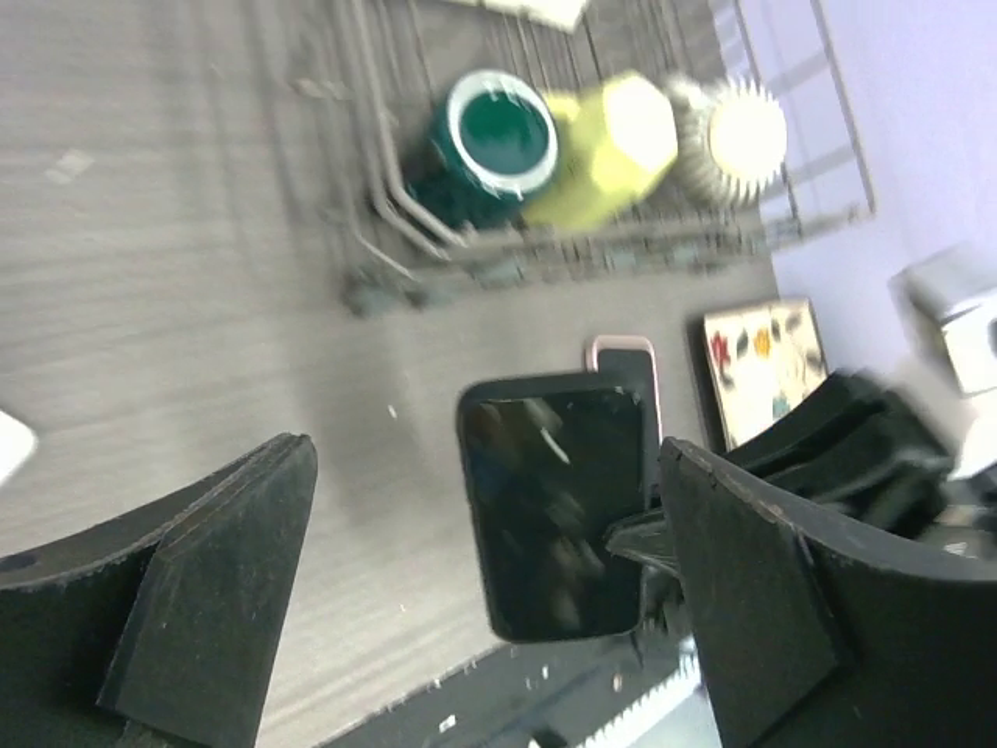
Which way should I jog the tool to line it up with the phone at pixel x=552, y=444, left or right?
right

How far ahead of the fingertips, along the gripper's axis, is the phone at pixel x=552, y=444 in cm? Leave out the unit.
5

